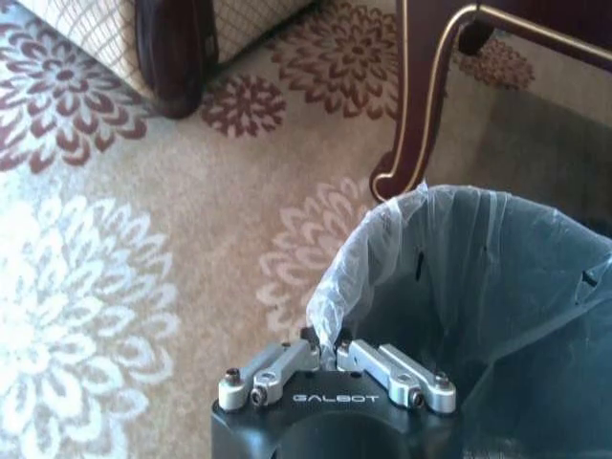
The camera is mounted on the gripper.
Question: Estimate the depth separation of pixel [94, 204] relative to pixel [89, 384]. In inches, please. Number only.
Answer: 6.6

Question: Say the depth of the bag at pixel [382, 249]. In inches, please. Number only.
Answer: 9.4

Question: Compute the depth of pixel [186, 233] in camera coordinates. In inches, please. Number only.
Answer: 24.5

Question: Depth estimate for pixel [19, 386], please. In inches, please. Number only.
Answer: 17.8

